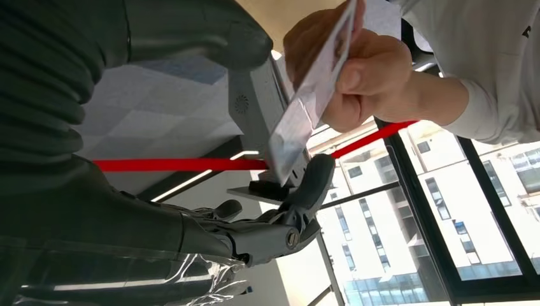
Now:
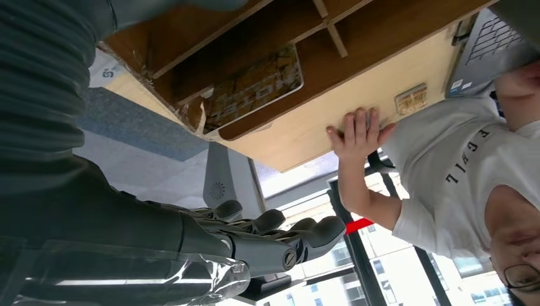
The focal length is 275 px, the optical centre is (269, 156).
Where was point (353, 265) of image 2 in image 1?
[398, 179]
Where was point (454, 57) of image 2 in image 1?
out of view
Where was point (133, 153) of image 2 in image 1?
[163, 80]
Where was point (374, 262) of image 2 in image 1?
[426, 180]
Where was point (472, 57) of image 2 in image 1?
out of view
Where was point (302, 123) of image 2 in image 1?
out of view
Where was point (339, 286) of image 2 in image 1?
[384, 203]
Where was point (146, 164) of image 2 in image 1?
[178, 91]
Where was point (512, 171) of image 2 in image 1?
out of view
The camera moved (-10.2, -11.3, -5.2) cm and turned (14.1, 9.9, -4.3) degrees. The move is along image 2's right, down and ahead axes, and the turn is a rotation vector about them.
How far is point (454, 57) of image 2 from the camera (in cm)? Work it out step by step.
Match in image 1: out of view, so can't triangulate
Depth by eye ~ 44.9 cm
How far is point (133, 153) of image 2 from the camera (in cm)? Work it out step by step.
Match in image 1: (163, 80)
Lens distortion: small
Corrected for the turn = (163, 80) rotated by (-14.1, -9.9, 4.3) degrees = (114, 137)
Parallax in x = 114 - 133 = -19 px
Pixels from centre = 114 - 269 = -155 px
Depth = (focal length * move right - pixels from centre * move ahead) / parallax = (275 * (-10.2) - (-155) * (-5.2)) / (-19) = (-2805 - 806) / (-19) = -3611 / (-19) = 190.1 cm
